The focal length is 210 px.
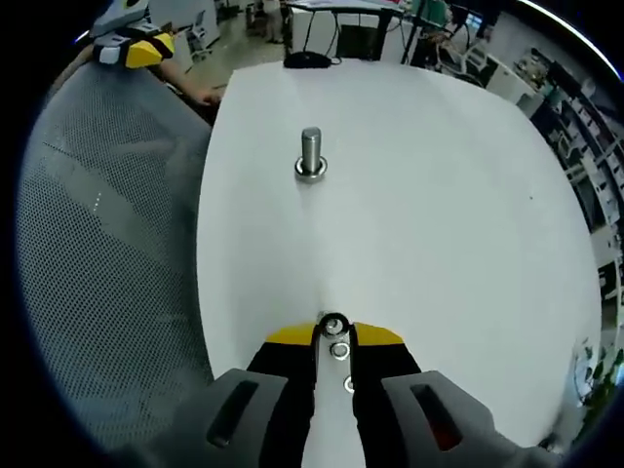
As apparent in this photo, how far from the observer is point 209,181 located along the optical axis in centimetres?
23.7

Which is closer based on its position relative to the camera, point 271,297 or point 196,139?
point 271,297

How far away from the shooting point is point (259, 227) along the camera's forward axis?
0.217 meters

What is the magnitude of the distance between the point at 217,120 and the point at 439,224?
1.267 feet

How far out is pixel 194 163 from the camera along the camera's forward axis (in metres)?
0.254

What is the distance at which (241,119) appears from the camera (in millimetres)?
286

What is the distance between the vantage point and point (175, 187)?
219 millimetres

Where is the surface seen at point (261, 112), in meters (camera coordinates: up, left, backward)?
(0.205, 0.108, -0.293)

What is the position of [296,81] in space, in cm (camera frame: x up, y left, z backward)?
(31.8, 6.0, -34.1)

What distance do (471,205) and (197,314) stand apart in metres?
0.395

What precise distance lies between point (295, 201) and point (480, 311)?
0.878 feet

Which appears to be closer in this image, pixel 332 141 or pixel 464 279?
pixel 464 279

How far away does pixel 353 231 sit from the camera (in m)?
0.222

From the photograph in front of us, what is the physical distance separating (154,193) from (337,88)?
14.44 inches

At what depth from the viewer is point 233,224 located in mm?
216

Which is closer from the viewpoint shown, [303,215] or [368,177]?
[303,215]

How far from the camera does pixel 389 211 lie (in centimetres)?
23.4

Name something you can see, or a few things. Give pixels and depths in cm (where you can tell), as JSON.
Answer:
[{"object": "grey mesh chair", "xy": [97, 253]}, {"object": "tall stud", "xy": [312, 155], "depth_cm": 20.3}, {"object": "short metal stud", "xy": [340, 352], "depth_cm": 17.5}, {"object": "small dark washer", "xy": [334, 326]}]
